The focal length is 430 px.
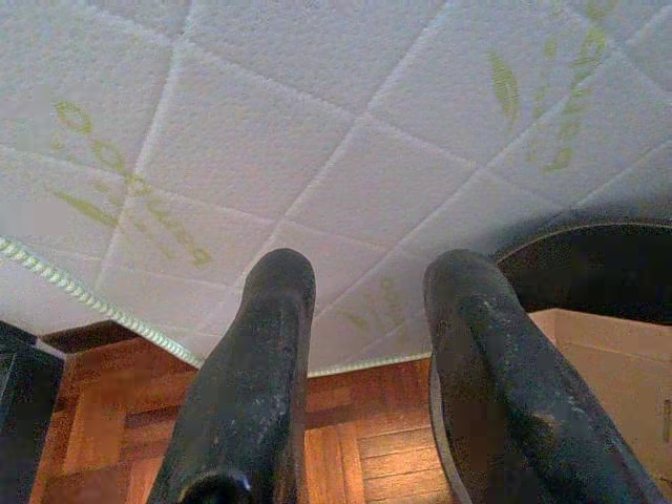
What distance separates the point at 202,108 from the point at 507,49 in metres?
0.17

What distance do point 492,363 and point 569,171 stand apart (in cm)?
30.5

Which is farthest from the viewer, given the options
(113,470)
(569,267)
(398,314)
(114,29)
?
(113,470)

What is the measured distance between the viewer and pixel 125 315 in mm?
413

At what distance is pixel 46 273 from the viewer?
0.34 metres

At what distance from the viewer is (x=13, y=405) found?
2.221 ft

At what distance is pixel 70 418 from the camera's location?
71.1cm

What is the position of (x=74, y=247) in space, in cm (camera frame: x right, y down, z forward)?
(-20.2, -0.3, 32.2)

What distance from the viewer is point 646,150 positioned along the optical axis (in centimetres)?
30.8

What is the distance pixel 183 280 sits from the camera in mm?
376

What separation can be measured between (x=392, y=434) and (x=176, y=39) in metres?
0.54

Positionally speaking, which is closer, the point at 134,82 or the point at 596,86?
the point at 134,82

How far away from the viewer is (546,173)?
316 mm

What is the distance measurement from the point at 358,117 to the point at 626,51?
0.514 feet

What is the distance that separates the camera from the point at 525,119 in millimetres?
271

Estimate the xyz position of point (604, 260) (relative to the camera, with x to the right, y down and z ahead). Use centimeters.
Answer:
(22.6, 0.8, 36.0)

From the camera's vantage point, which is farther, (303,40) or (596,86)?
(596,86)

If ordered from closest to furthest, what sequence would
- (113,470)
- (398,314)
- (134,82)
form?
(134,82)
(398,314)
(113,470)

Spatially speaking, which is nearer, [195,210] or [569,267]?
[195,210]

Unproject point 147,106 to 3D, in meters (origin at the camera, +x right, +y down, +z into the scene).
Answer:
(-0.105, -0.080, 0.233)

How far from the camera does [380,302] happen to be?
1.484 ft

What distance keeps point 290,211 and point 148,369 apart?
54.9 cm

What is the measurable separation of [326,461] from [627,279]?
43.4 cm
